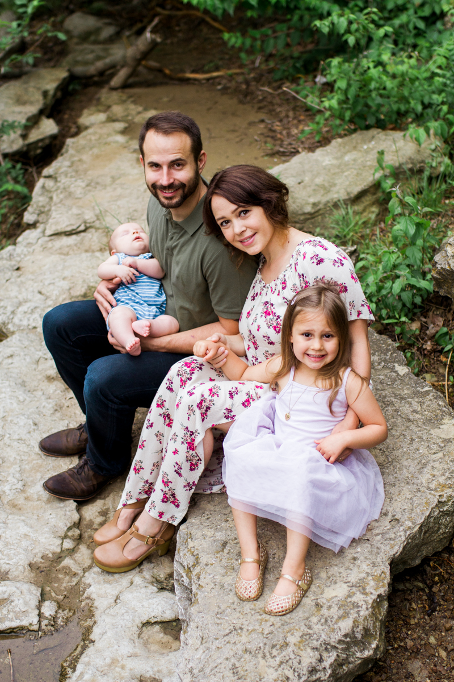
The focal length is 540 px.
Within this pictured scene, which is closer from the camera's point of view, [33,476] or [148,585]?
[148,585]

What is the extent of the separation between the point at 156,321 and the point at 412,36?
11.2 feet

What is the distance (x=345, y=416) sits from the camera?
1915mm

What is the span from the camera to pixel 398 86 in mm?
3840

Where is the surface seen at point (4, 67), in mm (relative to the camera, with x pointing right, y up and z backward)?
(-2412, 2961, -5844)

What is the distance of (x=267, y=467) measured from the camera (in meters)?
1.77

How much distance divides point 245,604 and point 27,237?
345 cm

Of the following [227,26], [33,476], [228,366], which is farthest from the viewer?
[227,26]

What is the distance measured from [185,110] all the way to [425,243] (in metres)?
3.55

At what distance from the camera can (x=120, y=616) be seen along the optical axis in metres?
2.02

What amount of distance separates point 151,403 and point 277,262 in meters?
0.79

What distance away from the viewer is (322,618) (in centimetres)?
164

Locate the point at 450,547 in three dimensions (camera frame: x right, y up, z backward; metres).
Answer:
(0.88, -0.81, -2.12)

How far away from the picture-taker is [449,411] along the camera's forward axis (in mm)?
2230

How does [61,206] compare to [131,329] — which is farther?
[61,206]

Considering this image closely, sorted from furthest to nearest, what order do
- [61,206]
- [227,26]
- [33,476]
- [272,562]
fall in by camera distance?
1. [227,26]
2. [61,206]
3. [33,476]
4. [272,562]

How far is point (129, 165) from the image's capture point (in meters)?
4.79

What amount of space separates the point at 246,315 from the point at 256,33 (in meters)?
4.35

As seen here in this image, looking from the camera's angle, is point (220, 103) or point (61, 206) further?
point (220, 103)

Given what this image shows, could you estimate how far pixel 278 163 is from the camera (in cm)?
451

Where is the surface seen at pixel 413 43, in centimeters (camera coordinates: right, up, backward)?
(153, 243, -440)

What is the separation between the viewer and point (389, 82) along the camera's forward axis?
3.71 meters

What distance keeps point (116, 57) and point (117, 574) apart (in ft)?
20.1
